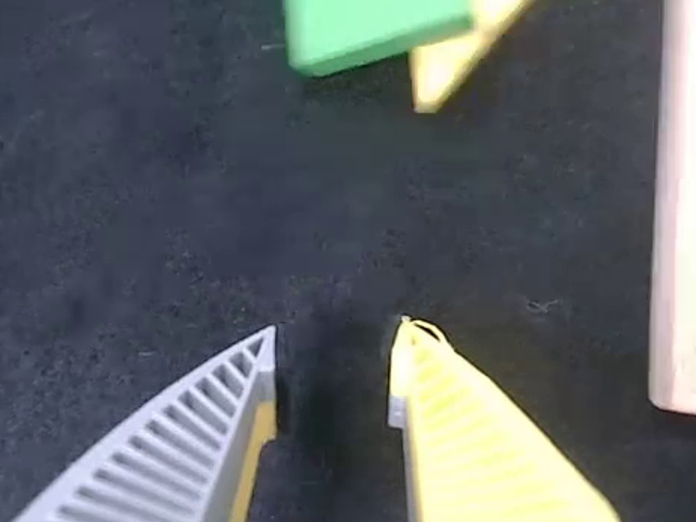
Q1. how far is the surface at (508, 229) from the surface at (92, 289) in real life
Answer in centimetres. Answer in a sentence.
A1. The distance of the surface at (92, 289) from the surface at (508, 229) is about 9.5 centimeters.

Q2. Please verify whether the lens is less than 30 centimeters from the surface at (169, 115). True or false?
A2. True

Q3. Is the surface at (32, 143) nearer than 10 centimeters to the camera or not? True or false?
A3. False

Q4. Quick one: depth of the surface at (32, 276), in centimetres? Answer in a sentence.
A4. The camera sees the surface at (32, 276) at a depth of 15.8 centimeters.

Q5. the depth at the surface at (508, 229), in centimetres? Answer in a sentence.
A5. The surface at (508, 229) is at a depth of 14.8 centimeters.

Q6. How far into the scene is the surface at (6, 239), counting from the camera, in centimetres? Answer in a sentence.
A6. The camera is separated from the surface at (6, 239) by 15.9 centimeters.

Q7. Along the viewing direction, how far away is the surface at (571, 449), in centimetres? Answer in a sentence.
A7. The range from the camera to the surface at (571, 449) is 14.4 centimeters.

